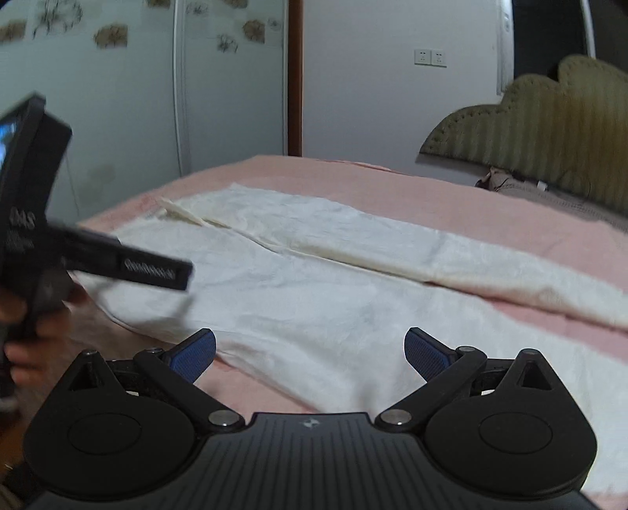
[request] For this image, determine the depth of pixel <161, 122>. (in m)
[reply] ~0.90 m
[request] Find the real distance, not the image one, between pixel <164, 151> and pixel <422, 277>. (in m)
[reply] ~1.04 m
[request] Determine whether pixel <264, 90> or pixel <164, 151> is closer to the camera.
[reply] Pixel <164, 151>
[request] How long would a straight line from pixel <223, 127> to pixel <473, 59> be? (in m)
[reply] ~1.29 m
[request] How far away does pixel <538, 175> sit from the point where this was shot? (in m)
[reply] ~1.08 m
